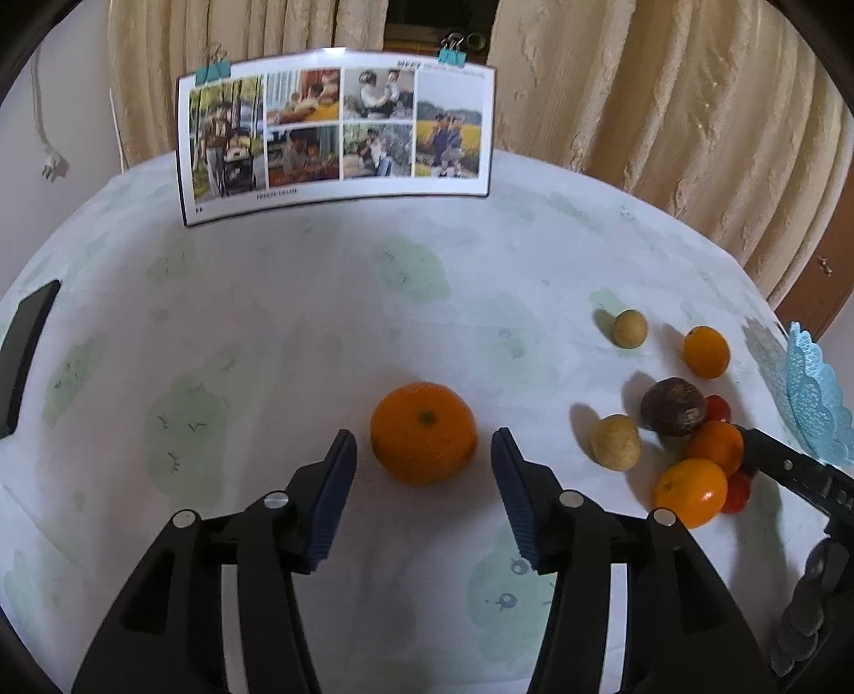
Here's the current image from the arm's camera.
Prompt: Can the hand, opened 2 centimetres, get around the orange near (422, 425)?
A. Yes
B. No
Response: B.

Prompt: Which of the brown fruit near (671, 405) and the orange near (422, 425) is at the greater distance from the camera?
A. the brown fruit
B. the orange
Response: A.

